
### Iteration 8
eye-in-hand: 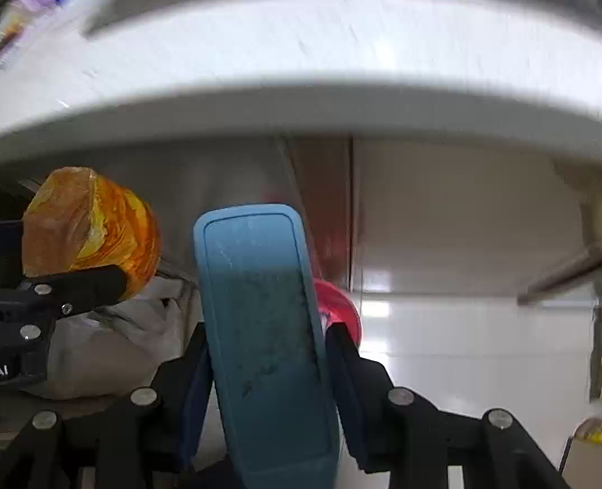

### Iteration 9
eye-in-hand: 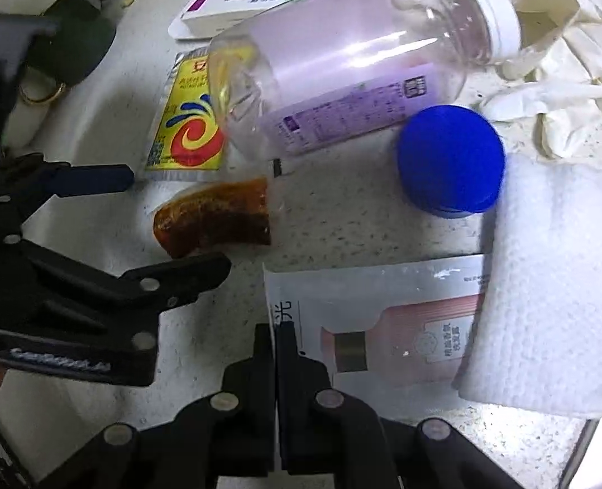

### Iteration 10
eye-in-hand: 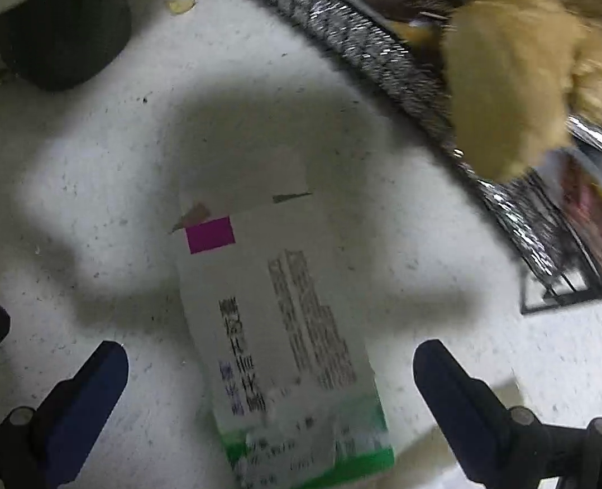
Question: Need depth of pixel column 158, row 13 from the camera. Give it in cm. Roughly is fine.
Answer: 14cm

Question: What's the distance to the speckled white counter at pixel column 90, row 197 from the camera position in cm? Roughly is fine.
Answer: 11cm

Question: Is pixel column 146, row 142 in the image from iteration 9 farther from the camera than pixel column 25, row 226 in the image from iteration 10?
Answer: yep

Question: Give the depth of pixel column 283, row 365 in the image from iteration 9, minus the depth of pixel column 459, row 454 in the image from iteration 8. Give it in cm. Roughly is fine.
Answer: 4cm

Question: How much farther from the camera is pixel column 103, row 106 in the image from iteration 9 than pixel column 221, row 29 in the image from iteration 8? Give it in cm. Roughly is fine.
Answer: 6cm

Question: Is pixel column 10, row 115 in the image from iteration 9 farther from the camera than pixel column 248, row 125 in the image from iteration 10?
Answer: yep

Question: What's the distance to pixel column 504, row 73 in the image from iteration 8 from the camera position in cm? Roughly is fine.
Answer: 14cm

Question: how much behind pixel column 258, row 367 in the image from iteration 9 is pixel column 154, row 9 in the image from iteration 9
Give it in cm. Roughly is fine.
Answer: 13cm

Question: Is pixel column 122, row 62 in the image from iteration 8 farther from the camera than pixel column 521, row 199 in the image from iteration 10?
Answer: yep

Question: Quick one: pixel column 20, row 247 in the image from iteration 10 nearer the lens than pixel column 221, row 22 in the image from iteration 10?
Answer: yep

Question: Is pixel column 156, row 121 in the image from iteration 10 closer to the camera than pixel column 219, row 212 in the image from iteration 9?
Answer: yep

